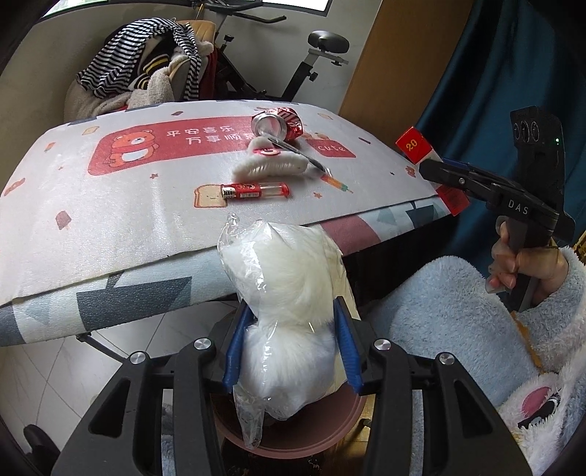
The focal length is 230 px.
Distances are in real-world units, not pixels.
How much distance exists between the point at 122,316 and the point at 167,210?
0.405ft

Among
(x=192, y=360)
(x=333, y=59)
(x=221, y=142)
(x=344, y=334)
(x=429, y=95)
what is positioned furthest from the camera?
(x=333, y=59)

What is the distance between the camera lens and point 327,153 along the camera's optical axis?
0.41 meters

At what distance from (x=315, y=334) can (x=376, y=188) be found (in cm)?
32.7

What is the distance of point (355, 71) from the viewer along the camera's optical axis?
1.970ft

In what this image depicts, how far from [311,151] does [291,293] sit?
0.35 meters

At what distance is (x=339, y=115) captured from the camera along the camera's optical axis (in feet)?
2.44

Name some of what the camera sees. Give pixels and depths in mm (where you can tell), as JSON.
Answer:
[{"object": "round bin", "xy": [323, 435], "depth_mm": 246}, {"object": "white fluffy hair clip", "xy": [272, 162], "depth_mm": 276}, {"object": "crushed red can", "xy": [278, 124], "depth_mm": 341}, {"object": "table", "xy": [73, 227]}, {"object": "red lighter", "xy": [254, 191], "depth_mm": 258}]

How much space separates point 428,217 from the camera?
14.63 inches

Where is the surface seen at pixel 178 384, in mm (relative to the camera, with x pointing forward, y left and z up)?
(54, 35, -44)

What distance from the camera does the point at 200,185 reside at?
0.26 metres

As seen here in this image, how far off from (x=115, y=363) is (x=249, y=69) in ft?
5.27

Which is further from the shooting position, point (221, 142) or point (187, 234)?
point (221, 142)

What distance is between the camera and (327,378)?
9.5cm

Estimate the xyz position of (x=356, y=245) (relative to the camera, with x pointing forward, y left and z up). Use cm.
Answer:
(27.3, -8.2, -0.3)

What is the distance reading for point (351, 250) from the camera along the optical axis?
10.52 inches

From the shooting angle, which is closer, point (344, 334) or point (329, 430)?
point (344, 334)

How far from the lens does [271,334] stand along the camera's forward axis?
95mm
